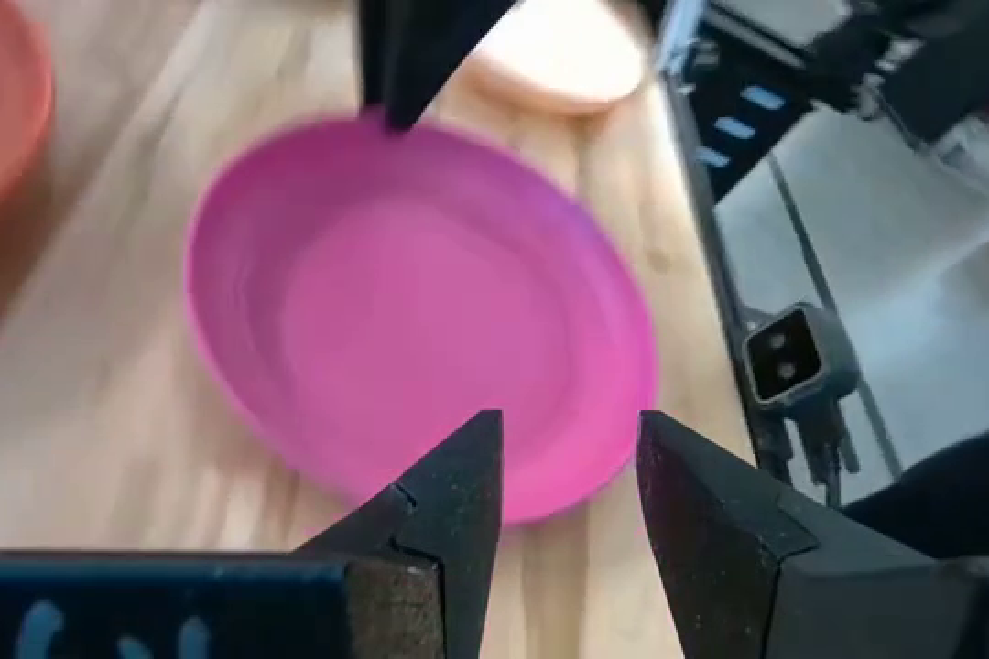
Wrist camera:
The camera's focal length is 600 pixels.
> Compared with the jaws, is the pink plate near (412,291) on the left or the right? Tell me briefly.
From what I can see, left.
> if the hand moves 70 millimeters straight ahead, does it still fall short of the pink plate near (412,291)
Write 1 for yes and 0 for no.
1
